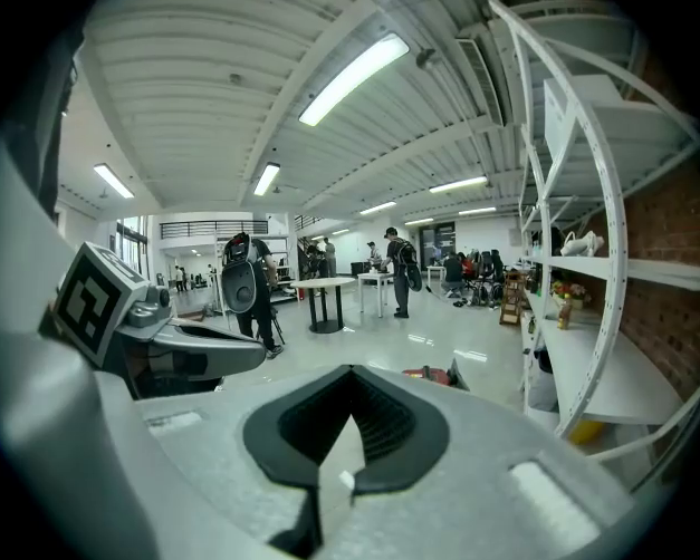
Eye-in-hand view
**Question:** camera to point (299, 180) distance pls
Tell me briefly.
**Answer:** The depth at point (299, 180) is 3.22 m.

**Question:** Can you tell if point (368, 318) is more than 5.9 m away from the camera?
**Answer:** nope

**Question:** Please report the distance between the lens and point (481, 297). Tell me briefly.
**Answer:** Point (481, 297) has a depth from the camera of 2.98 m.

**Question:** distance from camera to point (402, 334)? Tell me briefly.
**Answer:** The photo places point (402, 334) at a depth of 2.16 m.

